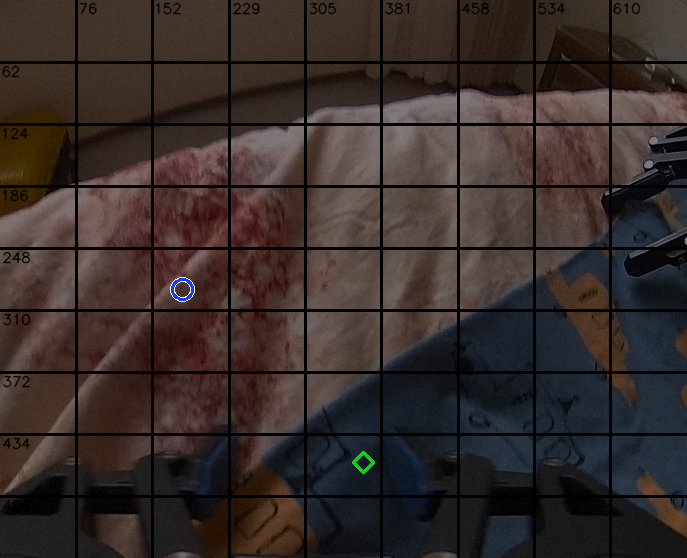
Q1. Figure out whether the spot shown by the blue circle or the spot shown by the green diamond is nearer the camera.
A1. The spot shown by the green diamond

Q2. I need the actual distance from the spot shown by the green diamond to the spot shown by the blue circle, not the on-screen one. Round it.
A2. ~0.10 metres

